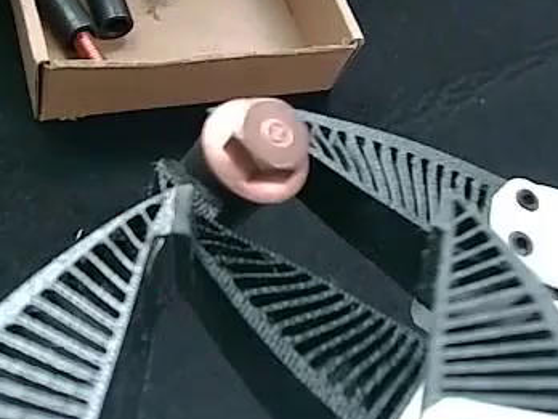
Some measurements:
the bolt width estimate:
19 mm.
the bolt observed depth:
124 mm.
